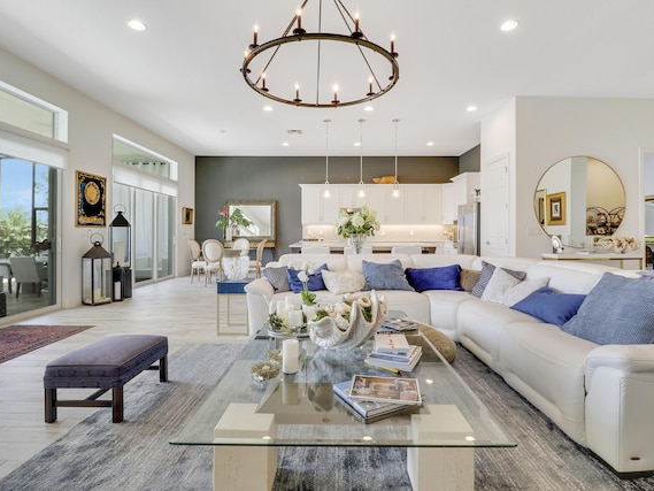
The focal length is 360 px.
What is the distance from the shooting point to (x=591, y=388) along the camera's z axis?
1785mm

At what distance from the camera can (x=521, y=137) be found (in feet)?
17.3

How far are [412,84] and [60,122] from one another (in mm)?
4988

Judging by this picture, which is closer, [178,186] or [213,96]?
[213,96]

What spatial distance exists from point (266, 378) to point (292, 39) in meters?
1.79

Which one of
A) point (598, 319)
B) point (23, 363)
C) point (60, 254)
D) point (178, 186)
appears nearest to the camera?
point (598, 319)

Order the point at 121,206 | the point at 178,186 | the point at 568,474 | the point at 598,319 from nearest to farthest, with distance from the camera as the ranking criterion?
1. the point at 568,474
2. the point at 598,319
3. the point at 121,206
4. the point at 178,186

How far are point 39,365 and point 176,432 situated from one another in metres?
1.87

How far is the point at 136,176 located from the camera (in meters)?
7.14

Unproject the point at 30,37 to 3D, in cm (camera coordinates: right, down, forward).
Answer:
(-314, -220, 385)

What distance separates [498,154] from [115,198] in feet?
22.4

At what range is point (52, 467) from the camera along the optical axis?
1734 millimetres

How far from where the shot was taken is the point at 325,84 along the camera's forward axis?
4.99 m

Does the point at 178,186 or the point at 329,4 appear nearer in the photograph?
the point at 329,4

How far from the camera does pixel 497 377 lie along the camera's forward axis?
2805 mm

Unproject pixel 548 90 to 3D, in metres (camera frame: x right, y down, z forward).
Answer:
(3.05, -2.13, 5.03)

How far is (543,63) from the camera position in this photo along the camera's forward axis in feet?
14.1

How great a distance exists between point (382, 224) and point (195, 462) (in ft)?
26.0

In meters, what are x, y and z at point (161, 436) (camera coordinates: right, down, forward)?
(-0.92, 1.06, 2.01)

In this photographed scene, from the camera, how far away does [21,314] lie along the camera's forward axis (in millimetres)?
4587

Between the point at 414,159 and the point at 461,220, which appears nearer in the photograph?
the point at 461,220

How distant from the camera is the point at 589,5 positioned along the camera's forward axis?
321 centimetres

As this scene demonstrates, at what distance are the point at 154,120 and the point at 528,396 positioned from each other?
7.03 m
